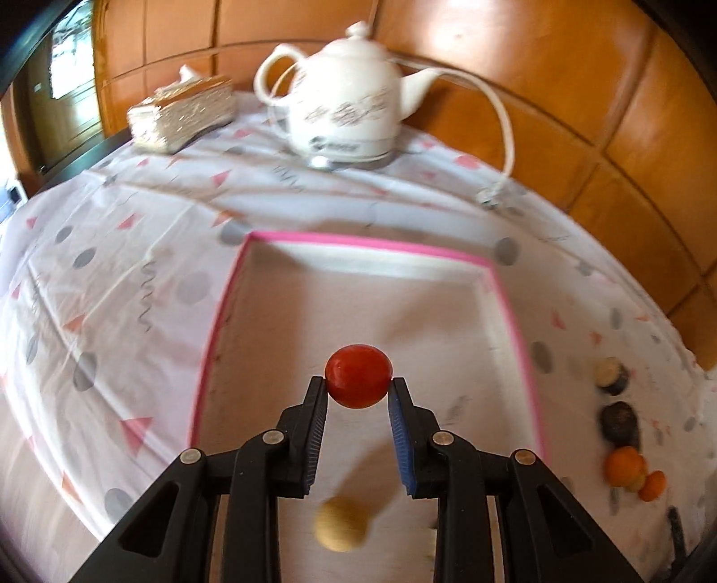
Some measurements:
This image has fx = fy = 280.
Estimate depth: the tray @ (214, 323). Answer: approximately 132 mm
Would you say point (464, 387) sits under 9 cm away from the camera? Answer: no
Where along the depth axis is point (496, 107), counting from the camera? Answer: approximately 230 mm
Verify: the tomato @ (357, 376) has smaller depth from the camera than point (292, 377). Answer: yes
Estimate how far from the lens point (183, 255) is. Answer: approximately 194 mm
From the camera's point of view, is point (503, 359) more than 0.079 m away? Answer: yes
